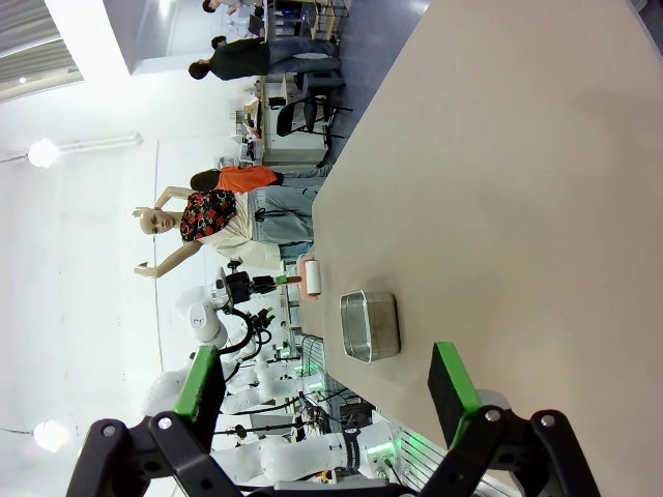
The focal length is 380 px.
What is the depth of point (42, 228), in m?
4.034
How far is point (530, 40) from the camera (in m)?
0.270
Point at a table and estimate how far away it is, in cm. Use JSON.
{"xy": [497, 155], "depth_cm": 34.8}
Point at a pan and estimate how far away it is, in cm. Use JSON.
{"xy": [370, 324], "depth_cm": 59.3}
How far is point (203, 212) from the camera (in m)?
1.986
